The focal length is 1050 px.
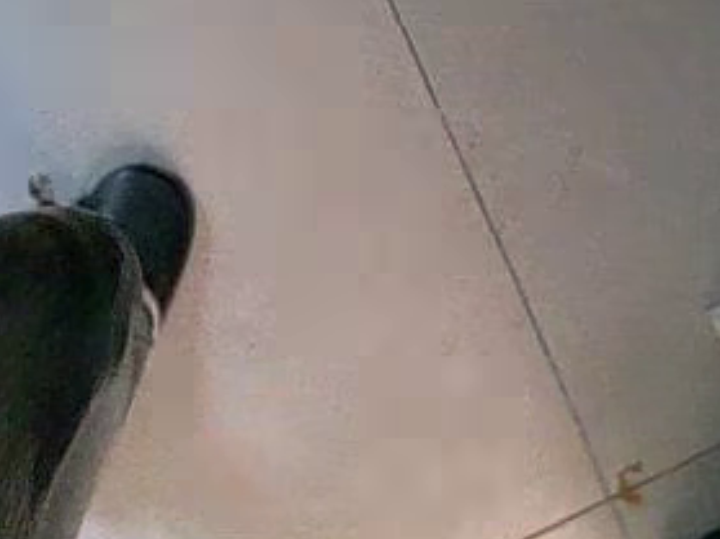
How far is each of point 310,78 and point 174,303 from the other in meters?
0.163

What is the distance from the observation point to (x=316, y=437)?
0.679m

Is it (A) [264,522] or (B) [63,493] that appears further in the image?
(A) [264,522]

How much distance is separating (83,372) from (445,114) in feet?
1.866

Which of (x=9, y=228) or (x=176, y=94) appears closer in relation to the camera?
(x=9, y=228)

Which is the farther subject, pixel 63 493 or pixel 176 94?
pixel 176 94

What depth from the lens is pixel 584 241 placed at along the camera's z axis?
0.673 meters

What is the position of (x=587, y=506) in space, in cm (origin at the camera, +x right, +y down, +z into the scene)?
(14.9, 15.4, 70.8)

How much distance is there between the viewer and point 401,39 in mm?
636

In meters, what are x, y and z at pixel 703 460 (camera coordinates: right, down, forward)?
(0.227, 0.125, 0.710)

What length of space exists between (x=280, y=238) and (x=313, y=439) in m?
0.131

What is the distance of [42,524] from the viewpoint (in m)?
0.089

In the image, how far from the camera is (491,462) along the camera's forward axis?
0.695 metres

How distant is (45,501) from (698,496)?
0.686 meters

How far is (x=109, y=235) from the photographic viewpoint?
0.333 ft

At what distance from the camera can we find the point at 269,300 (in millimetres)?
659

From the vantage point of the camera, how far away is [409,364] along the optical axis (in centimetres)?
67.6

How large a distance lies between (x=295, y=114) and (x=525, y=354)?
0.214 metres

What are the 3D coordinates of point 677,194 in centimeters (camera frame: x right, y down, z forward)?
(20.6, -4.9, 67.5)

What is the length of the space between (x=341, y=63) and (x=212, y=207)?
12.0 centimetres

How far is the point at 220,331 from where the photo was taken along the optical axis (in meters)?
0.659
